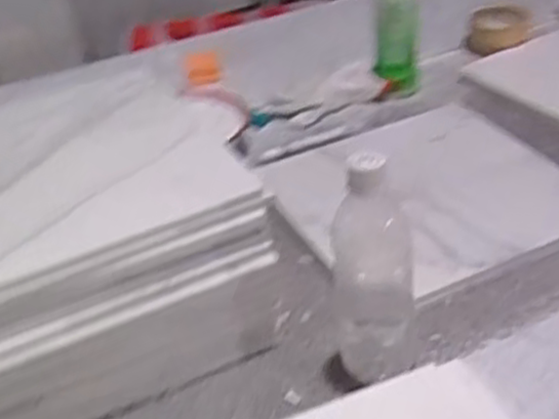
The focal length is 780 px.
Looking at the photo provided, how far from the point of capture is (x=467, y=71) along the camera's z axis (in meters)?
1.114

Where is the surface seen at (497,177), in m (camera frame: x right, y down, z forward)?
(0.246, -0.036, 0.866)

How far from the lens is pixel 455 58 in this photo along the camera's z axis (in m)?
1.143

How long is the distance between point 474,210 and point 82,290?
0.412m

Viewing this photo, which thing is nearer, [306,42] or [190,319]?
[190,319]

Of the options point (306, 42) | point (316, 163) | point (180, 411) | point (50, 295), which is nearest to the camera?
point (50, 295)

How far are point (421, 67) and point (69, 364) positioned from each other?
67.3 cm

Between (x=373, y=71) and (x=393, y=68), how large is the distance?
0.137 feet

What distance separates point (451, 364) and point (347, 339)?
0.303 ft

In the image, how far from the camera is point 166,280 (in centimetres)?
64.9

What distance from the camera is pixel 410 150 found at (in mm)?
890

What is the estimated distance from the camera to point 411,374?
2.067 feet

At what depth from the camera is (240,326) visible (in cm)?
69.7

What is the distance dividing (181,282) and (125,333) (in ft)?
0.201

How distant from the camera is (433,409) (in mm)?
604

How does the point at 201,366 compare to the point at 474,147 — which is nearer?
the point at 201,366

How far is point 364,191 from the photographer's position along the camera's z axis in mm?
592

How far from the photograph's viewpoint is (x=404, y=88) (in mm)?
1089

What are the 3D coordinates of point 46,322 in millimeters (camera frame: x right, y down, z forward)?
(-179, 88, 619)

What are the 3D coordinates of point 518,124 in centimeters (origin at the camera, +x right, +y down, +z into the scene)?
(30.3, -10.8, 97.6)

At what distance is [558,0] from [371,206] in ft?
2.709

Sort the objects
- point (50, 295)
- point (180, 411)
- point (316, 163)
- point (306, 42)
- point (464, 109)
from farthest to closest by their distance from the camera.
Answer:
point (306, 42)
point (464, 109)
point (316, 163)
point (180, 411)
point (50, 295)

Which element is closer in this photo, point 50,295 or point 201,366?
point 50,295
